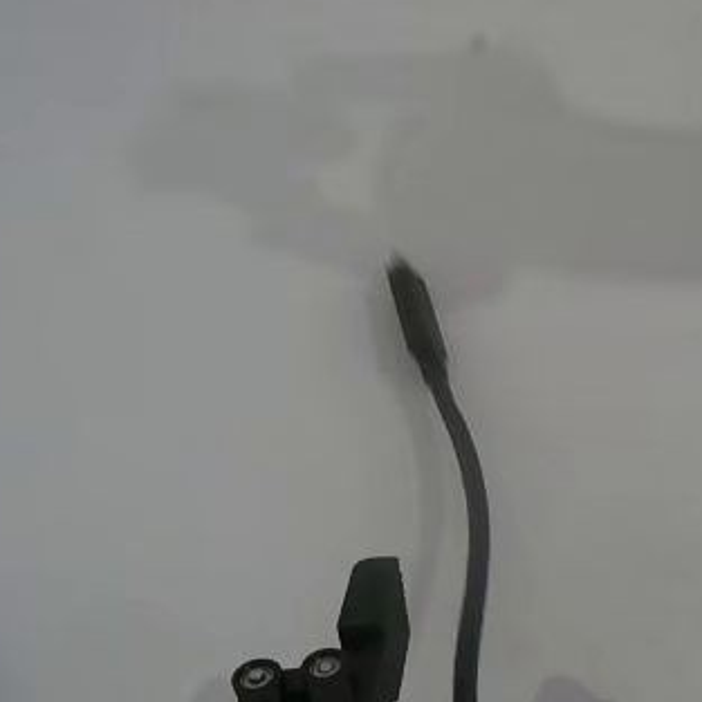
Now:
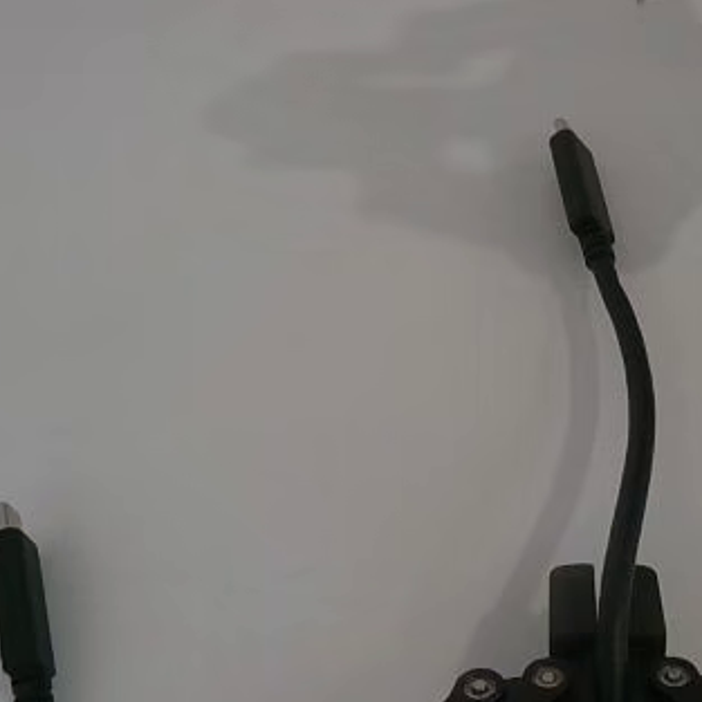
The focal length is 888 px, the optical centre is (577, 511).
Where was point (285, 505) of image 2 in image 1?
[158, 606]
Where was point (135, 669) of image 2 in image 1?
out of view
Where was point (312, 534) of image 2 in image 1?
[184, 631]
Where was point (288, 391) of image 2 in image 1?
[156, 499]
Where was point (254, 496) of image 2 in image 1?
[128, 598]
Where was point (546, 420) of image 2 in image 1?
[392, 520]
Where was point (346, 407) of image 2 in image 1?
[211, 513]
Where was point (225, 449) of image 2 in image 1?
[99, 555]
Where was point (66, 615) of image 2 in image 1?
out of view
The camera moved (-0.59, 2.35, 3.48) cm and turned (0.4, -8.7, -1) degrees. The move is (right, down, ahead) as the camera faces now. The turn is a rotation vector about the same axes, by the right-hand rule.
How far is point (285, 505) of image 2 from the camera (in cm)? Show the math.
In image 1: (158, 606)
Lens distortion: small
With the camera's turn undone = (158, 606) rotated by (-0.4, 8.7, 1) degrees = (311, 601)
Parallax in y = 601 − 505 = 96 px
Pixels from centre = 601 − 511 = 90 px
Depth = (focal length × move down − pixels from centre × move ahead) ÷ parallax = (888 × 2.35 − 90 × 3.48) ÷ 96 = (2086.8 − 313.2) ÷ 96 = 1773.6 ÷ 96 = 18.5 cm
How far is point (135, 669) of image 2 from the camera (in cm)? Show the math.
In image 1: out of view, so can't triangulate
Depth ≈ 17.0 cm
